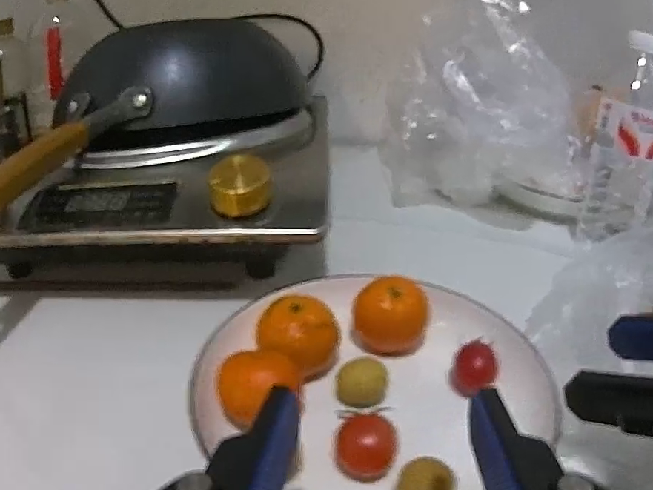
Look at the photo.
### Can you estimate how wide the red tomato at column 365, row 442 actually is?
1.0 in

